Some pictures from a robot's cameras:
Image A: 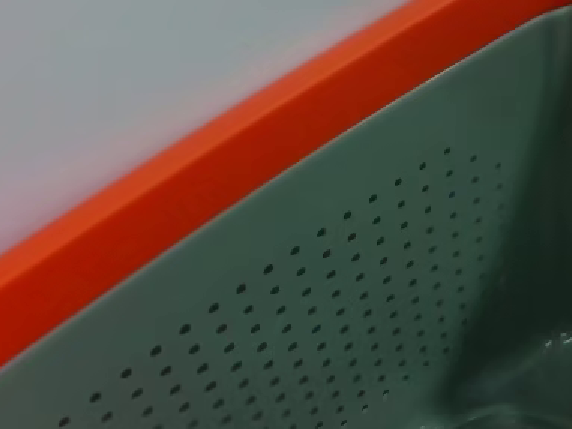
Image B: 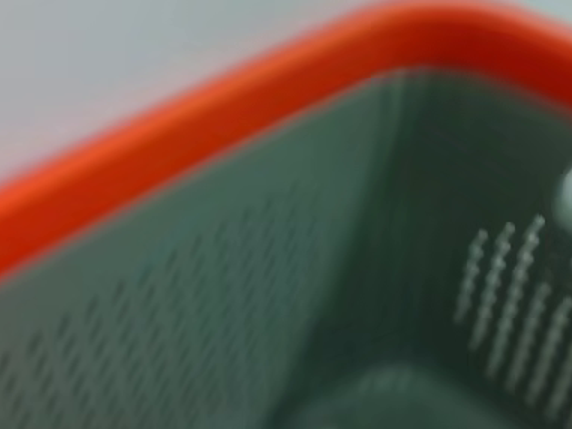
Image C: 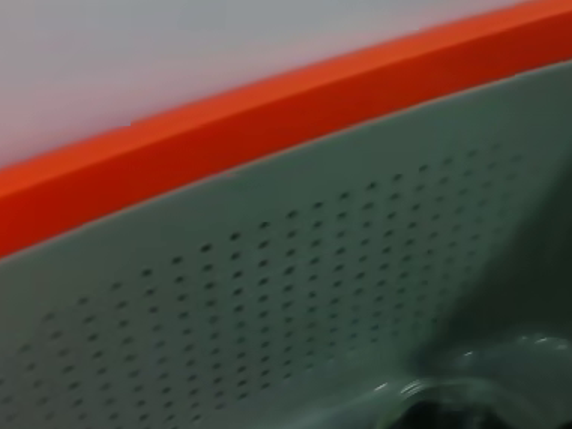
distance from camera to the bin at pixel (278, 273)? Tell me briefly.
Around 30.8 cm.
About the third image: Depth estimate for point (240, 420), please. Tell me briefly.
Depth: 37.3 cm.
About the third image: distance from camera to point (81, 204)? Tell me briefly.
24.1 cm.
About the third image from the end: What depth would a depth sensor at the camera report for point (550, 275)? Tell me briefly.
35.7 cm.
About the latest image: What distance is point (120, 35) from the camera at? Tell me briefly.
That's 22.9 cm.
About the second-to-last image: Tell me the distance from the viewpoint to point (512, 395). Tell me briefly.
39.2 cm, roughly.
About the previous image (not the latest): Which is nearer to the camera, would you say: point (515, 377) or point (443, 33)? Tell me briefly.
Point (443, 33) is closest.
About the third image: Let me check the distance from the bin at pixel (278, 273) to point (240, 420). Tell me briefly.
About 9.2 cm.
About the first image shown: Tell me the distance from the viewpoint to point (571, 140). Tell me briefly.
That's 30.9 cm.
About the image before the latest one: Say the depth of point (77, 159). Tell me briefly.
Point (77, 159) sits about 25.5 cm away.
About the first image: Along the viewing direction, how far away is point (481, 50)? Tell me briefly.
Estimated at 26.8 cm.
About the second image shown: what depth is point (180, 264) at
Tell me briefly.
The camera is 30.2 cm from point (180, 264).
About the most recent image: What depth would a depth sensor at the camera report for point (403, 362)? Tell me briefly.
Somewhere near 40.2 cm.
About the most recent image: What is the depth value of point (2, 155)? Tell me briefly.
About 23.8 cm.
